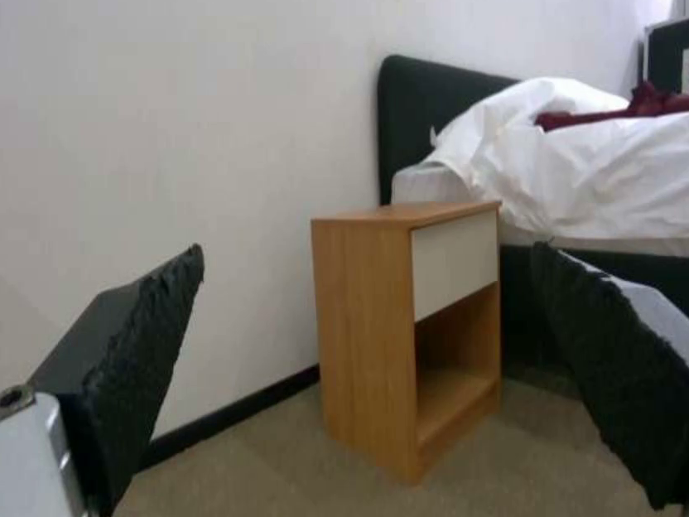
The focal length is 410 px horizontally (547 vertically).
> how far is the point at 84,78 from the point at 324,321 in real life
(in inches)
Roughly 27.5 inches in a straight line.
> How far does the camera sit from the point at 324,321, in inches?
The point at 324,321 sits about 41.6 inches away.
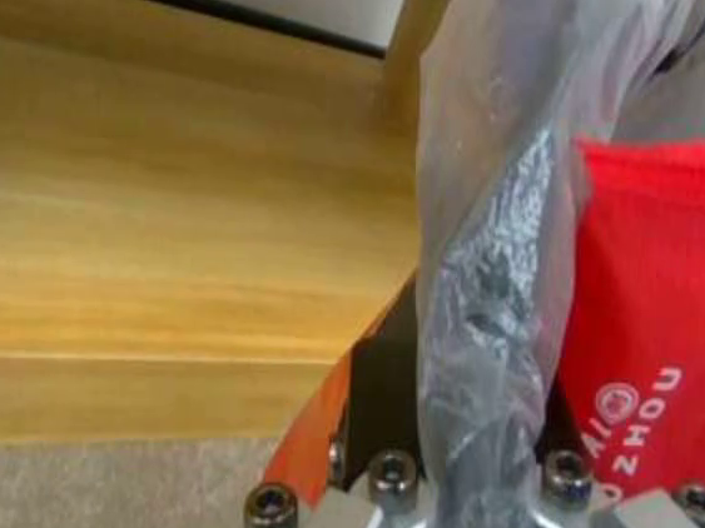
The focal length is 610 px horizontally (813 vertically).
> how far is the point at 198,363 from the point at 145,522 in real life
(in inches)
Roughly 4.3 inches in a straight line.
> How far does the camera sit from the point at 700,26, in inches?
The point at 700,26 sits about 5.6 inches away.
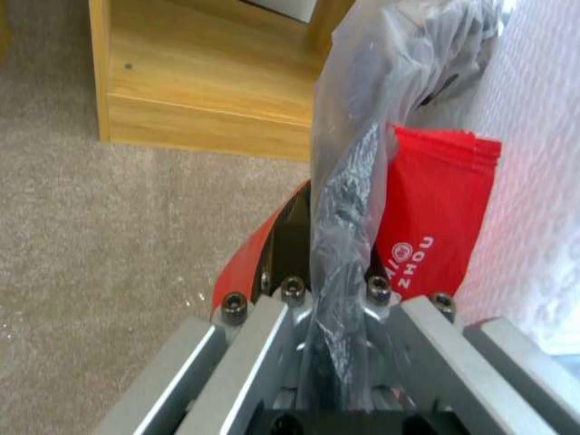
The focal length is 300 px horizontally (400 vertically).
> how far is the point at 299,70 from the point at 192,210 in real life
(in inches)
Roughly 17.3 inches in a straight line.
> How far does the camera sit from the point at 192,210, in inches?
The point at 192,210 sits about 23.1 inches away.
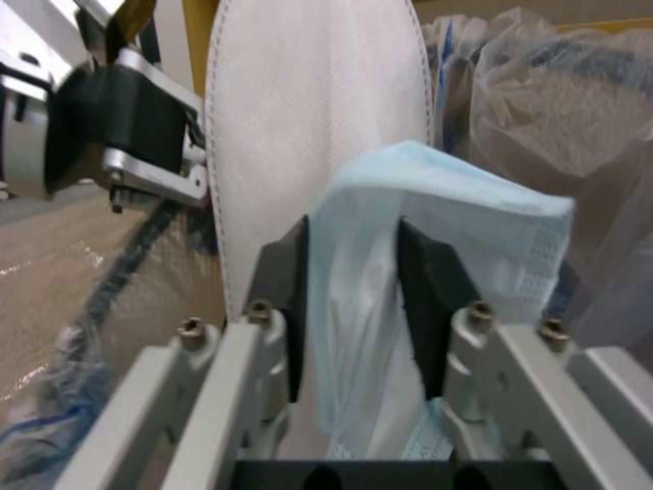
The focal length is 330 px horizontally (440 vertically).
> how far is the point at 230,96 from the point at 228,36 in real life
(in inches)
Roughly 0.8 inches in a straight line.
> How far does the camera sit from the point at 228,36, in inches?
The point at 228,36 sits about 5.7 inches away.
